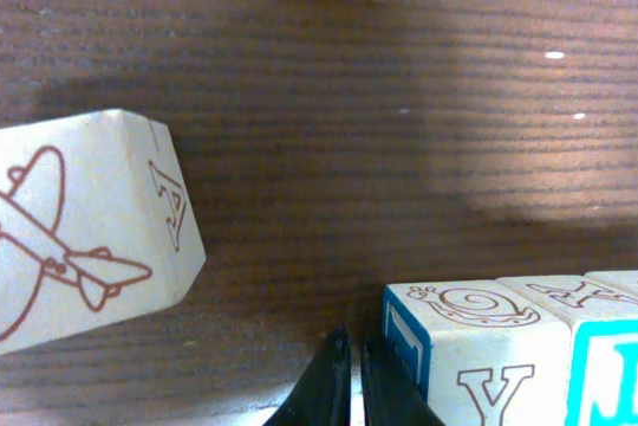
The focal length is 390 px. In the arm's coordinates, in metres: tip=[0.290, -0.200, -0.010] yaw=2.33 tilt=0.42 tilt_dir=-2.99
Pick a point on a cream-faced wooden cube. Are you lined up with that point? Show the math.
Cream-faced wooden cube: at (91, 256)
Where the gripper would land: (349, 344)
Error right in the image ≈ -0.045 m
Error up in the image ≈ 0.032 m
Image right, in the arm's axes = (cos(yaw), sin(yaw)) = (cos(2.33), sin(2.33)) = (-0.688, 0.725)
Image up, in the arm's axes = (-sin(yaw), cos(yaw)) = (-0.725, -0.688)
Move = error right × image right + error up × image up = -0.045 × (-0.688, 0.725) + 0.032 × (-0.725, -0.688) = (0.008, -0.055) m
Target = tip + move = (0.290, -0.200) + (0.008, -0.055) = (0.298, -0.255) m
Length of the move = √(0.008² + (-0.055)²) = 0.056 m
Lined up (within 0.02 m)? 0.056 ≥ 0.02, so no
